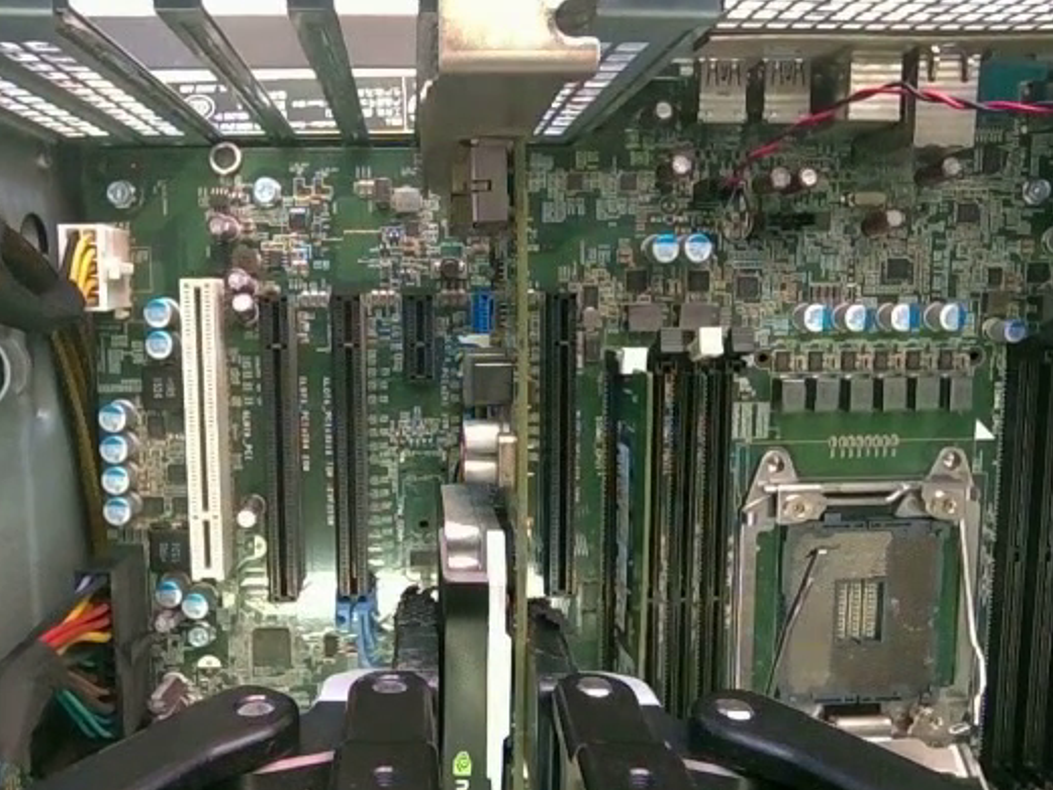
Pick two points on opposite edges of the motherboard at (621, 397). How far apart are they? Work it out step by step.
True size ≈ 27.4 cm
Opposite edges: (100, 369), (1002, 418)
Size in pixels = √((1002 − 100)² + (418 − 369)²) = 903 px
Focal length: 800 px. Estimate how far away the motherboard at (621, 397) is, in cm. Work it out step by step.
Distance = focal length × true size ÷ size in pixels = 800 × 27.4 ÷ 903 = 24.3 cm
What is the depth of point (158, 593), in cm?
23.3
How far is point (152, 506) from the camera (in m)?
0.236
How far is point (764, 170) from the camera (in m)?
0.231
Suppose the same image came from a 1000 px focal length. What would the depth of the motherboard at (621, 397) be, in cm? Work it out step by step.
Distance = focal length × true size ÷ size in pixels = 1000 × 27.4 ÷ 903 = 30.3 cm
